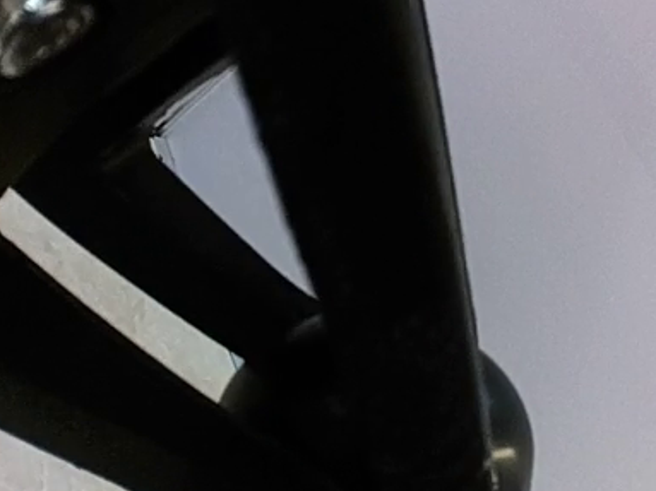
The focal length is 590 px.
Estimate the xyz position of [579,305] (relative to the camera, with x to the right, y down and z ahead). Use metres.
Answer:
(0.227, 0.055, 0.492)

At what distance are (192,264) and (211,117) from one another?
69.8cm

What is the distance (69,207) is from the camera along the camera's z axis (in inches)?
3.00

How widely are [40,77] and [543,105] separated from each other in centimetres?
54.5

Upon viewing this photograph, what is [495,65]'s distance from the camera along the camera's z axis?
1.780ft

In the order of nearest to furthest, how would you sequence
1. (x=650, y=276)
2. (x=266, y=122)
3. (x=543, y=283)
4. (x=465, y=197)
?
(x=266, y=122)
(x=650, y=276)
(x=543, y=283)
(x=465, y=197)

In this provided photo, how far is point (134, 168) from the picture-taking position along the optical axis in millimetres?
78

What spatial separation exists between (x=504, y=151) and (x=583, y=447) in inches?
11.48

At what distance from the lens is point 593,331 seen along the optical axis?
48.4 cm

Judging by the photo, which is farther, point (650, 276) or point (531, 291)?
point (531, 291)

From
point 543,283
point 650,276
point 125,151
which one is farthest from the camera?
point 543,283

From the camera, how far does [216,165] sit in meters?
0.730

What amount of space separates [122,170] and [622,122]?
19.96 inches

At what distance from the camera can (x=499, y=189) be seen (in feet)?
1.764

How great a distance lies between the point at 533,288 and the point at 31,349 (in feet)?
1.705

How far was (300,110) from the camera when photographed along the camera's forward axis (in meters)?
0.033

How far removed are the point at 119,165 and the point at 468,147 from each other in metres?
0.513

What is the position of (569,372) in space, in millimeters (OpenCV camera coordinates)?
(219, 117, 494)

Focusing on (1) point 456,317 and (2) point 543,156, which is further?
(2) point 543,156

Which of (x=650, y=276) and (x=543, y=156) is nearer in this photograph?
(x=650, y=276)

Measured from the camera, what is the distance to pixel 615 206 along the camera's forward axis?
18.81 inches

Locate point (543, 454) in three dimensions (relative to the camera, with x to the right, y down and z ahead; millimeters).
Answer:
(201, 199, 502)

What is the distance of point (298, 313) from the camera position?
8.1 centimetres
